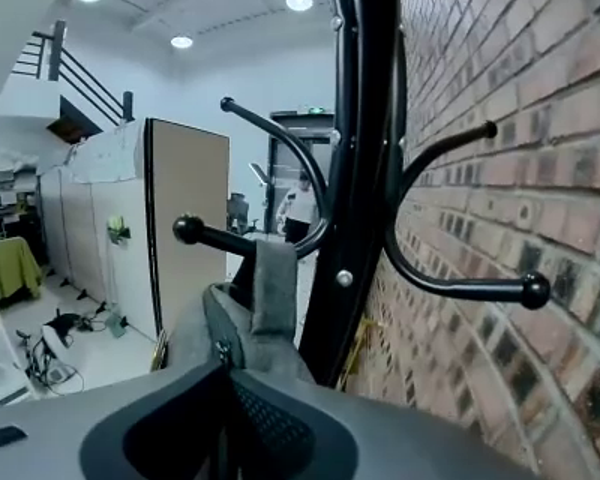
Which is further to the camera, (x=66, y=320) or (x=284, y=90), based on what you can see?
(x=284, y=90)

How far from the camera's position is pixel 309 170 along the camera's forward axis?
0.682 ft

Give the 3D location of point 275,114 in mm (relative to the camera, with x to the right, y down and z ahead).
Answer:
(-380, -2490, 4254)

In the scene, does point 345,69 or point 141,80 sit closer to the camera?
point 345,69

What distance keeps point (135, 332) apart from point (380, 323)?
194.6 cm

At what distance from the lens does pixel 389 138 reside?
0.160m

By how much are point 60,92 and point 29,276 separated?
2882 mm

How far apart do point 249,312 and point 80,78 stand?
4.505m

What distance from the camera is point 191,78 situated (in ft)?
13.129

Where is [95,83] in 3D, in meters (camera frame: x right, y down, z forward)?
(-3.035, -2.671, 2.257)

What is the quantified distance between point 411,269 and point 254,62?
515.5 cm

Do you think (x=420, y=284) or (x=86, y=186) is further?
(x=86, y=186)

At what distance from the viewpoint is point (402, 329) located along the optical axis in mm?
817

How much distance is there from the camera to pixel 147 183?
1205 millimetres

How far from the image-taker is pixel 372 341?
1217 millimetres

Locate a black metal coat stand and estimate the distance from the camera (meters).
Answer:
[353,98], 0.155 meters

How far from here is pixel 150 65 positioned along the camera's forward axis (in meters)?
3.233

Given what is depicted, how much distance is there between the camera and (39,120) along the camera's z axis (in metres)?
1.715
